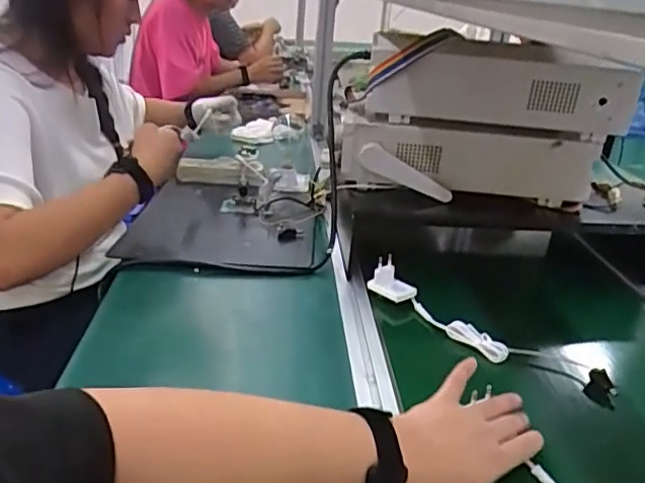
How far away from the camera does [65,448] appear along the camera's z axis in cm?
29.0

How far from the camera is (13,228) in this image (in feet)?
2.510

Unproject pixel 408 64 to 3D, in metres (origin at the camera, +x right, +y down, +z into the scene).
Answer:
(0.118, -0.244, 0.814)

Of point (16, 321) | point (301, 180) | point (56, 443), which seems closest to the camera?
point (56, 443)

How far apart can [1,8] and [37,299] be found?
503mm

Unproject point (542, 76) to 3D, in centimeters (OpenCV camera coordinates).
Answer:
(30.6, -23.0, 82.5)

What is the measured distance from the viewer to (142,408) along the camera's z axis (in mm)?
331

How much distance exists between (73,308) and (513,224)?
2.457 ft

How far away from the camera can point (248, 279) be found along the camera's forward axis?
32.86 inches

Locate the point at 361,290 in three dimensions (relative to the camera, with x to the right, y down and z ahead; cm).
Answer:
(5.6, 6.9, 83.9)

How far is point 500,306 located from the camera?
4.074ft

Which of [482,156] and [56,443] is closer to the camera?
[56,443]

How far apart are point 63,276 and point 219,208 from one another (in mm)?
296

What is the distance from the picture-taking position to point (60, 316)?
1.023 m

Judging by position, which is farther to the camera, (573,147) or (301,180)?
(301,180)

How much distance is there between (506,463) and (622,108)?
0.569 meters

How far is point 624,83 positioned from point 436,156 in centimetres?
26.6

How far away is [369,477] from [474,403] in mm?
170

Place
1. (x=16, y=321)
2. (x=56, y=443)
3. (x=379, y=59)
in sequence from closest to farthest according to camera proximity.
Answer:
(x=56, y=443) → (x=379, y=59) → (x=16, y=321)

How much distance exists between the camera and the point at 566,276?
121.6 cm

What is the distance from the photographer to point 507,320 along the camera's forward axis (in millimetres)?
1231

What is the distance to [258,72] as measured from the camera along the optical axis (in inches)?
87.05

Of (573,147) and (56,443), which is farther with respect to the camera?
(573,147)
